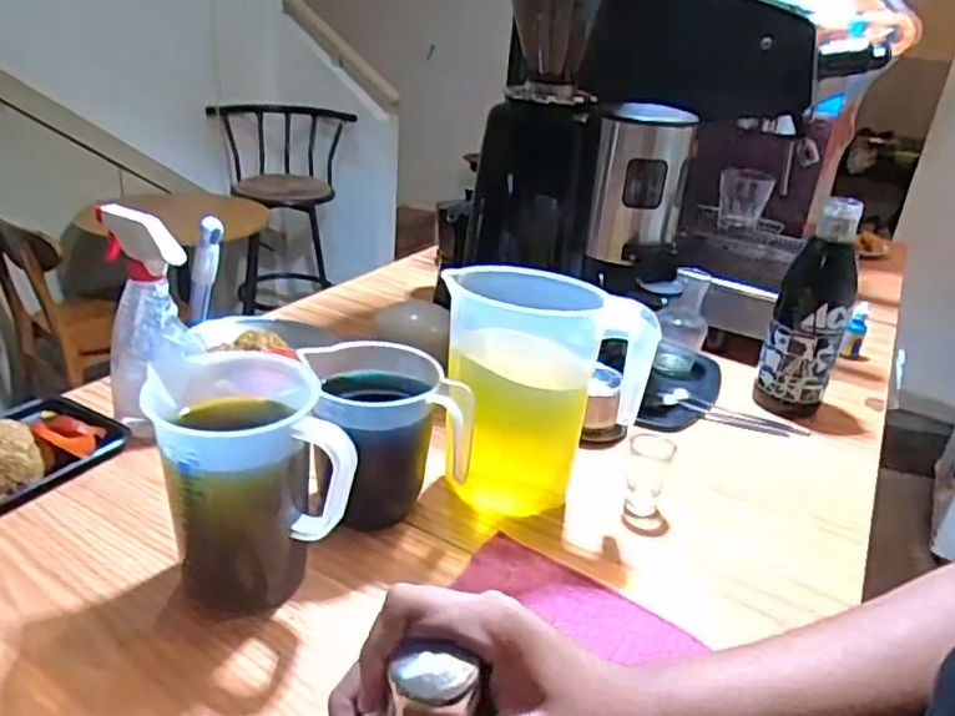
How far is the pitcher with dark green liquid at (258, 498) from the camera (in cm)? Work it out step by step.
Endpoints: (248, 351), (248, 614)
Real size ≈ 19.6 cm
Apparent size = 614 − 351 = 263 px
Focal length ≈ 720 px
Depth = focal length × real size / apparent size = 720 × 19.6 / 263 = 53.7 cm
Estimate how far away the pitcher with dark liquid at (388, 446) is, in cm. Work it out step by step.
Endpoints: (378, 340), (378, 530)
Real size ≈ 17.0 cm
Apparent size = 530 − 340 = 190 px
Depth = focal length × real size / apparent size = 720 × 17.0 / 190 = 64.4 cm
